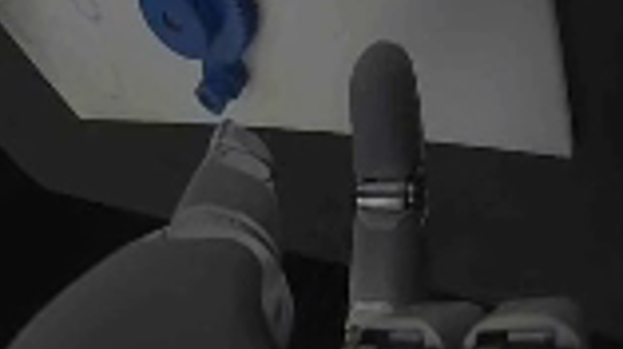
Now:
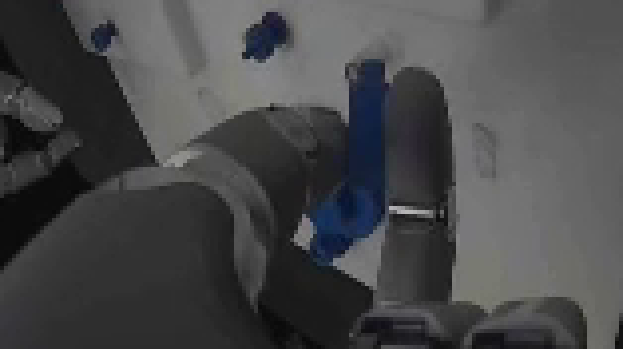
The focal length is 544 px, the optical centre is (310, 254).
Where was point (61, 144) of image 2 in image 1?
out of view
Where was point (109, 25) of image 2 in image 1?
out of view
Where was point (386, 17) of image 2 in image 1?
out of view
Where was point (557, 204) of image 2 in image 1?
out of view
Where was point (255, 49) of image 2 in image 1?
out of view
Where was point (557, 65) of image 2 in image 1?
out of view
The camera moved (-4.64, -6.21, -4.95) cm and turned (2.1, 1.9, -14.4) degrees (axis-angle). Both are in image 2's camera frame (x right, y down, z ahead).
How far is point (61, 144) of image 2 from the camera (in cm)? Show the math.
Same point in image 1: out of view, so can't triangulate
Depth ≈ 35.9 cm
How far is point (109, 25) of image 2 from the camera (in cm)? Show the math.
Same point in image 1: out of view, so can't triangulate
Depth ≈ 32.1 cm
